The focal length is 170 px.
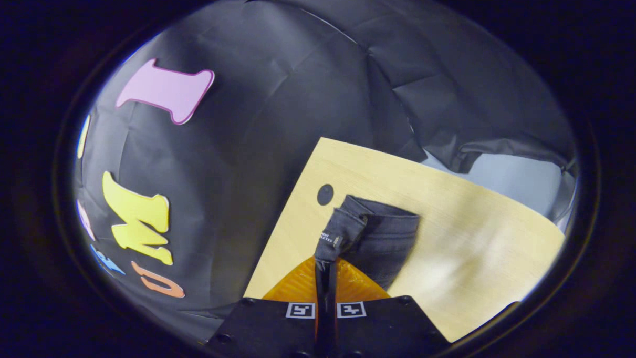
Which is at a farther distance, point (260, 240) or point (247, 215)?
point (260, 240)

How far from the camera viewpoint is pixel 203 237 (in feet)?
1.356

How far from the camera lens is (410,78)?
0.459 metres

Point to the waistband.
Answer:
(337, 238)

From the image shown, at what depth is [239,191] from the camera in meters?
0.446

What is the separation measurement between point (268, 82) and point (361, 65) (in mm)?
318

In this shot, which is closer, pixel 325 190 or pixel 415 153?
pixel 325 190

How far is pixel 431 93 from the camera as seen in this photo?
48.1 cm

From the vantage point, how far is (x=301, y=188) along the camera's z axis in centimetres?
50.7

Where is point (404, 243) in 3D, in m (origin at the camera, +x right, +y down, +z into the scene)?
(0.122, 0.103, 0.197)

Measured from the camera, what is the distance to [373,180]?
0.322m

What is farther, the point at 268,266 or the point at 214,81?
the point at 268,266

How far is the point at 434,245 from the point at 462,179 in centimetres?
12.3

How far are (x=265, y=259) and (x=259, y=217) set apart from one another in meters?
0.197

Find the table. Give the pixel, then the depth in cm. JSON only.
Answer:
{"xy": [459, 244], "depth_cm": 15.7}

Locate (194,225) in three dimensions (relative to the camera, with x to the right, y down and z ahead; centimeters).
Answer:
(-37.8, 15.5, 38.8)

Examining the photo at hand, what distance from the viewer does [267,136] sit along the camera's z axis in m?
0.440

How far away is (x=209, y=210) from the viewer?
40.6 centimetres

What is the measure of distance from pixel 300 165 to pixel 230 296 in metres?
0.823
